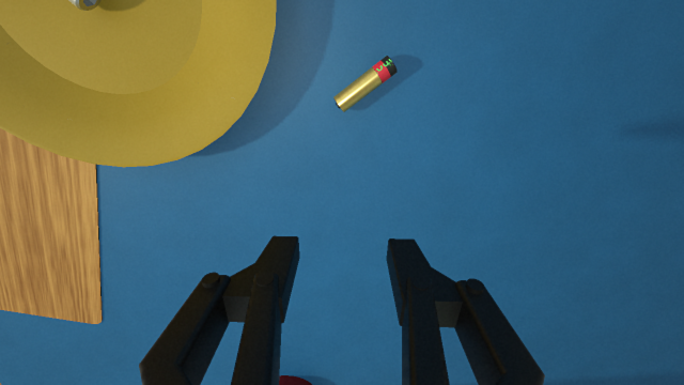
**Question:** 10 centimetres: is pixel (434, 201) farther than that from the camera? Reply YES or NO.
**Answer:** YES

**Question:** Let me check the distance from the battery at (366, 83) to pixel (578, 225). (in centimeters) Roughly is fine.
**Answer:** approximately 27 centimetres

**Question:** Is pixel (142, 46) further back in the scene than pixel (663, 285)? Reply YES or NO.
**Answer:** NO

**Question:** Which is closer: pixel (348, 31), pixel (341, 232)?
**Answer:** pixel (348, 31)

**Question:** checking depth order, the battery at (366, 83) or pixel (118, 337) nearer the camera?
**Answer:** the battery at (366, 83)

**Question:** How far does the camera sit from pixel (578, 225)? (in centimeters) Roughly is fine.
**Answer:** approximately 29 centimetres

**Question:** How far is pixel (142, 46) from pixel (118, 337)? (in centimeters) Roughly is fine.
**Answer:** approximately 32 centimetres

